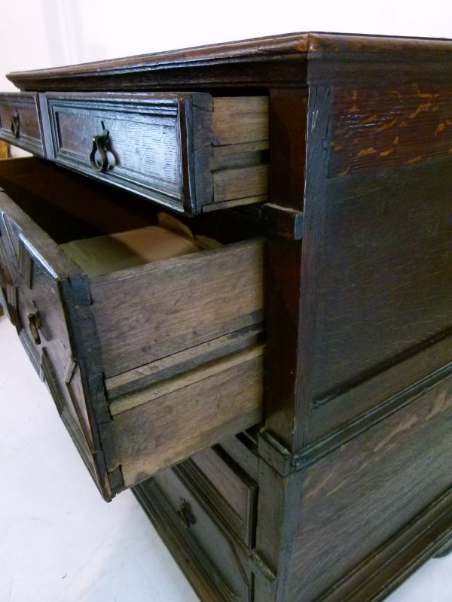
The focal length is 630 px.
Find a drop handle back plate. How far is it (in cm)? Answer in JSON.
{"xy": [101, 151], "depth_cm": 84.4}
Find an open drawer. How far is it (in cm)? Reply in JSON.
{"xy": [166, 144], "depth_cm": 70.2}
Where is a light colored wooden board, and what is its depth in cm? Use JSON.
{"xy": [177, 304], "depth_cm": 75.9}
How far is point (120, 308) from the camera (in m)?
0.717
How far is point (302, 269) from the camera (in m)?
0.764
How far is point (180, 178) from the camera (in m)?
0.696
